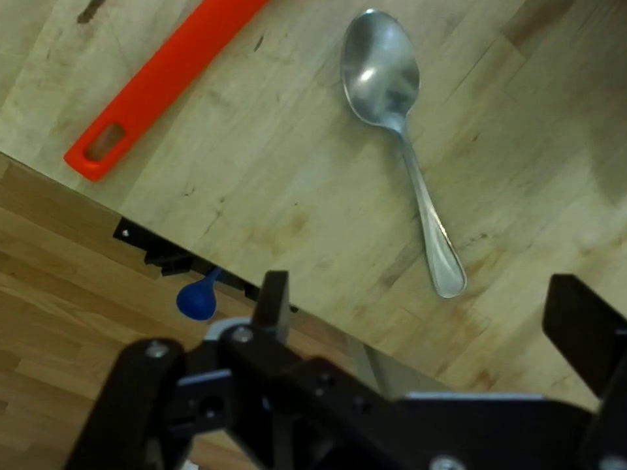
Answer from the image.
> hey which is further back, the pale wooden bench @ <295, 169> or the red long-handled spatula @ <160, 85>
pale wooden bench
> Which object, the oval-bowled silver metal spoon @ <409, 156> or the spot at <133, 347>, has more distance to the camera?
oval-bowled silver metal spoon @ <409, 156>
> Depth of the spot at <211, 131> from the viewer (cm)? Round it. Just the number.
26
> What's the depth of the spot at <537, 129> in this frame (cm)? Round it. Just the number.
29
